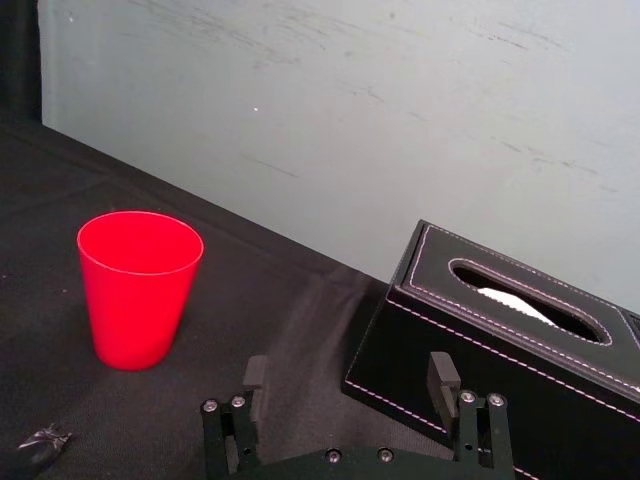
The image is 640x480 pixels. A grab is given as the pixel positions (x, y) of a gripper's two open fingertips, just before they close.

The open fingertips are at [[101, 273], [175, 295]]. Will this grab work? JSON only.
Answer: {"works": false, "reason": "too_narrow"}

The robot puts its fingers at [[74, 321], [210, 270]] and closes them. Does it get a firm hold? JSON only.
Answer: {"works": true}

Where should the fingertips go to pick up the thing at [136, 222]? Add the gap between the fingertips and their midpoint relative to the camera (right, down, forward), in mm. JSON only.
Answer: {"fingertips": [[55, 276], [213, 284]], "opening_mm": 85, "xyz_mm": [-108, 20, 230]}

